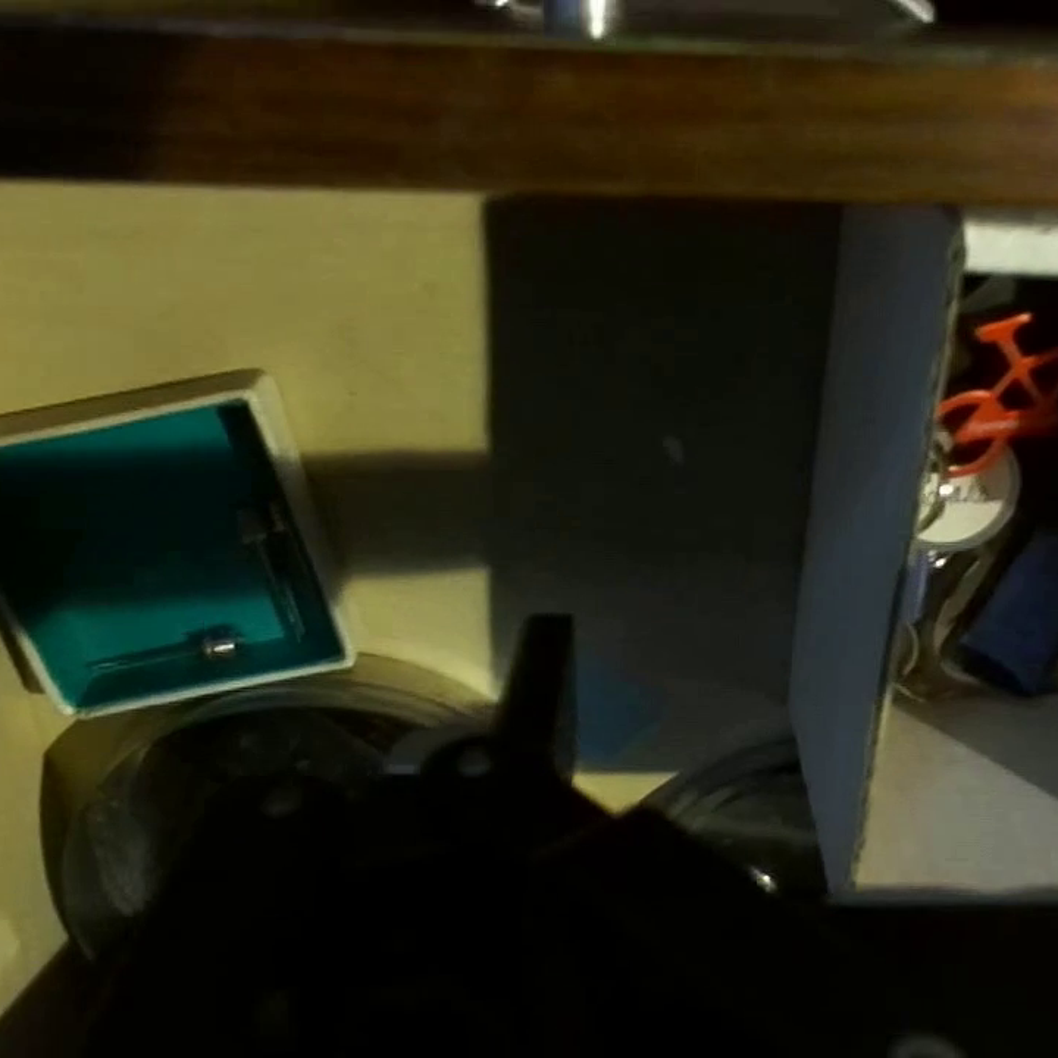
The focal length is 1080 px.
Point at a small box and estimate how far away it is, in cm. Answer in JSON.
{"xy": [125, 497], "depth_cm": 24.1}
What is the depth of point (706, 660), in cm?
28.4
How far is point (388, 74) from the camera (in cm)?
11.1
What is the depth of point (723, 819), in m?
0.309
